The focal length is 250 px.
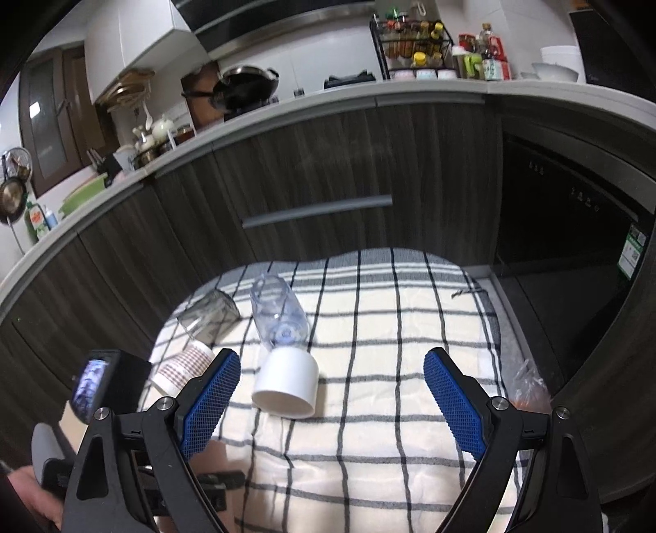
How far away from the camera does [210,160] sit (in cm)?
79.2

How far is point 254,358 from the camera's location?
340 mm

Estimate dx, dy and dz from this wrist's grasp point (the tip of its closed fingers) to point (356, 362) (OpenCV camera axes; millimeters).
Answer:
(29, 64, 172)

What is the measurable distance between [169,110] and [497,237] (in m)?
1.93

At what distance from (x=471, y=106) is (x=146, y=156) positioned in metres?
1.71

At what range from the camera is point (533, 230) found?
0.54 meters

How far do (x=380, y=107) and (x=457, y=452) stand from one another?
83.0 centimetres

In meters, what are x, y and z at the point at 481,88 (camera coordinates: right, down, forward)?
(0.460, -0.592, 0.498)

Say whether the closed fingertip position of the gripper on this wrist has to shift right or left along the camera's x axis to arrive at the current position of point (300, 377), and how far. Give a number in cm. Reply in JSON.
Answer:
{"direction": "left", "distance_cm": 3.3}

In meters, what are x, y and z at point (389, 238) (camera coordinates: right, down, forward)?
(0.216, -0.165, 0.927)

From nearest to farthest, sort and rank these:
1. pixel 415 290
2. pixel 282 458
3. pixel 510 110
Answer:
1. pixel 282 458
2. pixel 415 290
3. pixel 510 110

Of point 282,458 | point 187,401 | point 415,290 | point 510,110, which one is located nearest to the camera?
point 187,401

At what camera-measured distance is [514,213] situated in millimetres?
632

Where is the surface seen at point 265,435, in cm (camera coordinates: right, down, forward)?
(-7.6, 17.6, 24.3)

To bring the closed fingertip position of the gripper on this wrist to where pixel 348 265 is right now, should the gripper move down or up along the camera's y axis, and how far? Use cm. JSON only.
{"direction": "up", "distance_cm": 6.6}

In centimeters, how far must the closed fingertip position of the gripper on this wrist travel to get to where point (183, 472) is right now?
9.6

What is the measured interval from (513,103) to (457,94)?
0.18m

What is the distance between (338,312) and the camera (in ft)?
1.24

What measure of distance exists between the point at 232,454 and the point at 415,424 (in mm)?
208

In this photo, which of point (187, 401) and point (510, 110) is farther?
point (510, 110)

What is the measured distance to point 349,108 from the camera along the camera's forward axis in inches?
25.34

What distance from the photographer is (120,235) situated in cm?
71.9

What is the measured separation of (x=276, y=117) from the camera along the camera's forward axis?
0.68 meters

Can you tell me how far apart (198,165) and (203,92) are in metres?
0.30

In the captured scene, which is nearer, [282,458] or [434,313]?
[282,458]

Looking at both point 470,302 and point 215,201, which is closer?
point 470,302

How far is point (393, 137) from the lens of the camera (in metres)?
0.69
